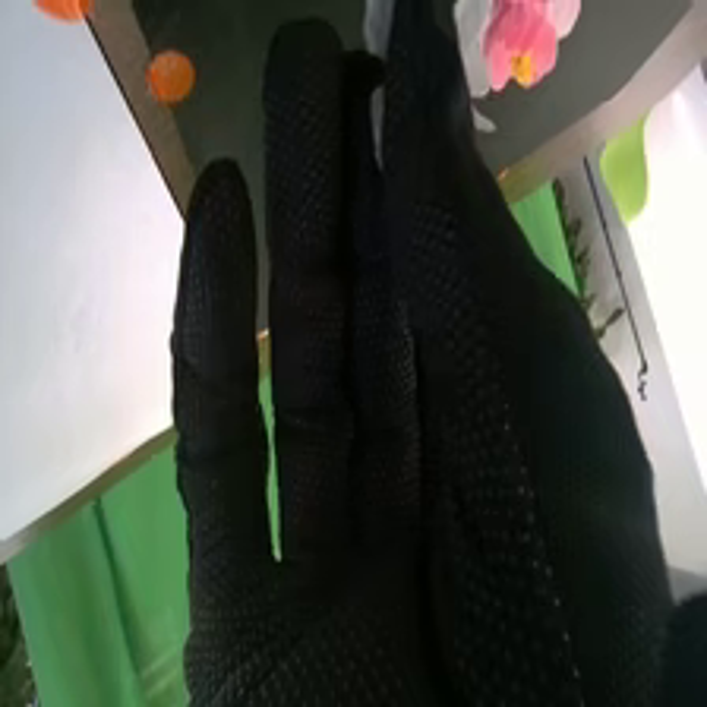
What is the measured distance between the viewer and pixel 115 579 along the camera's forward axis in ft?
3.66

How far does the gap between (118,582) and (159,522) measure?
155 millimetres

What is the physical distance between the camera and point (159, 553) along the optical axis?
113.4 centimetres

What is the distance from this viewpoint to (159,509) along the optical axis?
1.15 meters

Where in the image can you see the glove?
(348, 443)

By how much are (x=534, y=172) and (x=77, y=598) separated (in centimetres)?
137.9

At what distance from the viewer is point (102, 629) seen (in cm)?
109.4

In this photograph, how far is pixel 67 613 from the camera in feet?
3.54

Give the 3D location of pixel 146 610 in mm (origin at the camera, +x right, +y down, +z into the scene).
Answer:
(-663, 461, 1115)

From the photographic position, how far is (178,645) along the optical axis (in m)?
1.11

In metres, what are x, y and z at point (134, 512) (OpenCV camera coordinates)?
(-0.716, 0.293, 1.138)

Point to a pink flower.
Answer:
(522, 39)

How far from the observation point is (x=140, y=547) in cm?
113.0

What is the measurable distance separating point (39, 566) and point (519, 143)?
4.651 ft

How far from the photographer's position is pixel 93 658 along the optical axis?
108.0cm
